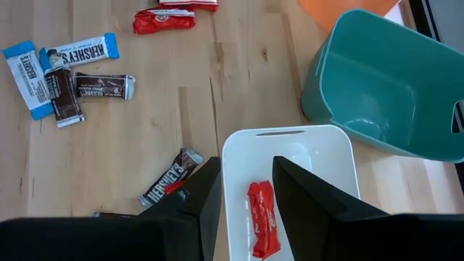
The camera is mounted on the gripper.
If a tape measure were stretched from the red candy bar seen at [266, 247] to the dark brown candy bar seen at [187, 160], which way would it unroll in the image, right or left?

left

To list the red candy bar seen at [266, 247] after the dark brown candy bar seen at [187, 160] when naming things across the image from one edge to the other, which edge, left or right, do you begin at?

left

